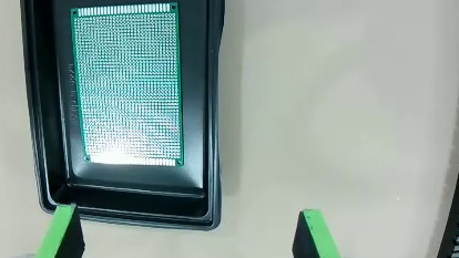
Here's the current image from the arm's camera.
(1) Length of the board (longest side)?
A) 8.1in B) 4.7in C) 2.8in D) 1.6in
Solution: B
